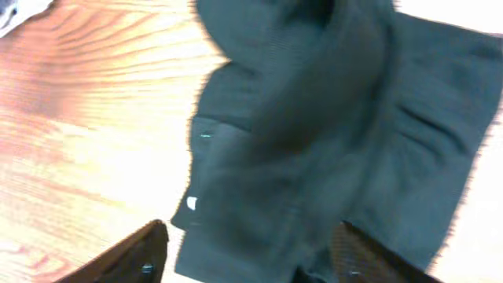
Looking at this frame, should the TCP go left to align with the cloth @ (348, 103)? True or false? False.
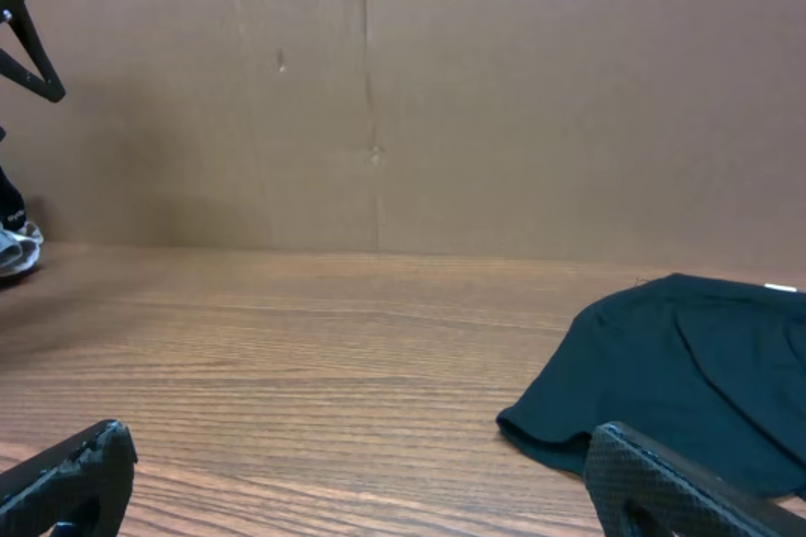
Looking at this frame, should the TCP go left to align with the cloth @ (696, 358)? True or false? False.
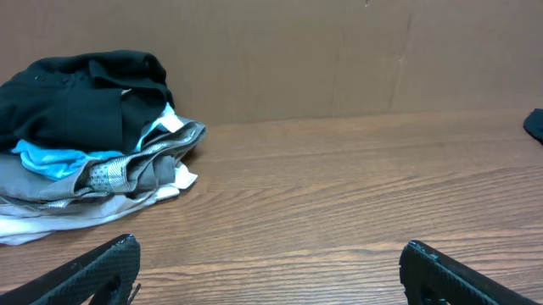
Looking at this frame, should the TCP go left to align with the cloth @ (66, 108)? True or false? True.
